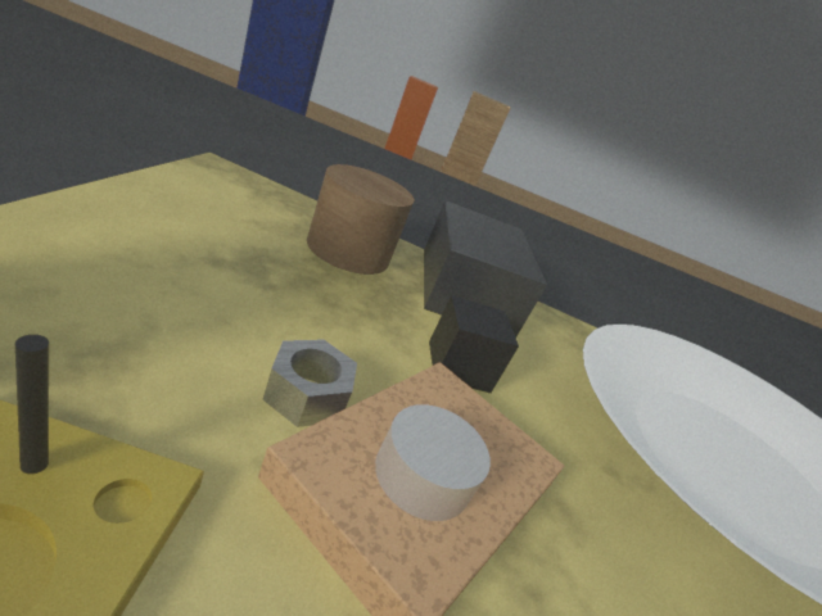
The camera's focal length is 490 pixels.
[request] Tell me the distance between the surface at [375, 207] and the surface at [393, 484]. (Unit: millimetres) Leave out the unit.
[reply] 176
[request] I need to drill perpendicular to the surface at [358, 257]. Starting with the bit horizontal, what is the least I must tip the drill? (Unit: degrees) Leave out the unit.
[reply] 0
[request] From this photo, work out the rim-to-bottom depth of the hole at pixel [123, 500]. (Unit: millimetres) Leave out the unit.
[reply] 3
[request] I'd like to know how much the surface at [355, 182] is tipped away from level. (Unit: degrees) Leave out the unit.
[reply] 0
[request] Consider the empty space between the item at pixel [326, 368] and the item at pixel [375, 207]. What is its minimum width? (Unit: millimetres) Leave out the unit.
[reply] 101
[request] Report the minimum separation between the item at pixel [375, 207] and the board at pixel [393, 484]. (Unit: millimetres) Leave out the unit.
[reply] 101
